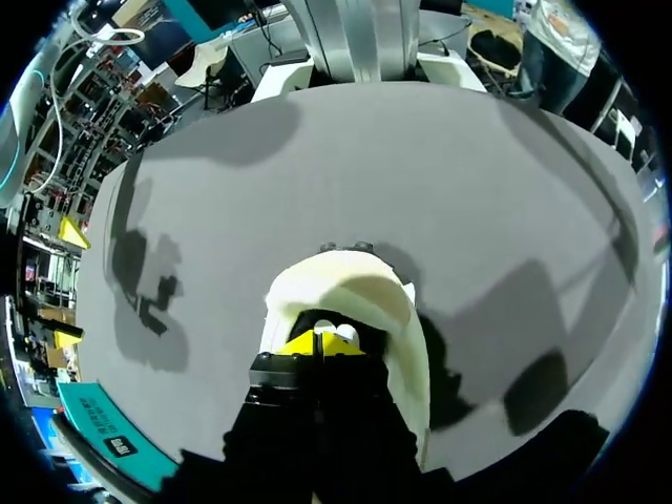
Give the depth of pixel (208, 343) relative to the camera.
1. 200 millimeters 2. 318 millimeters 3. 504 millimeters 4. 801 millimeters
1. 200 millimeters
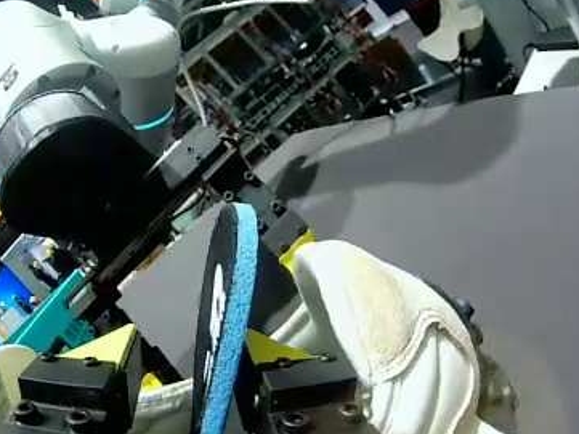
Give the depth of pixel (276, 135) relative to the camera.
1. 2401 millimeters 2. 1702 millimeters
1. 2401 millimeters
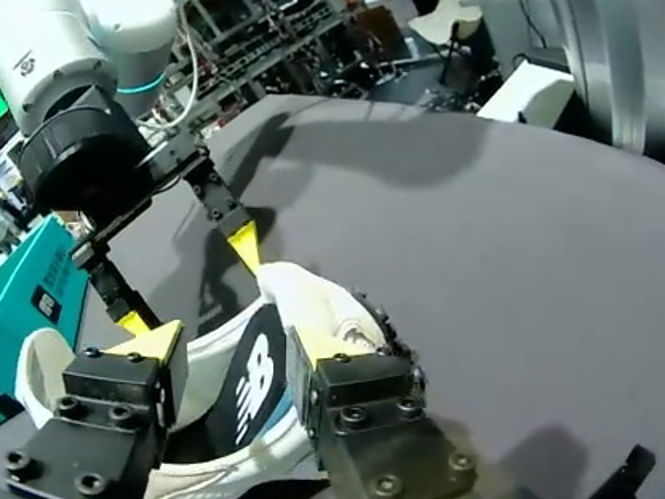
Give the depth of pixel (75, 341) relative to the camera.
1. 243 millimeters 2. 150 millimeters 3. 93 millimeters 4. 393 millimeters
4. 393 millimeters
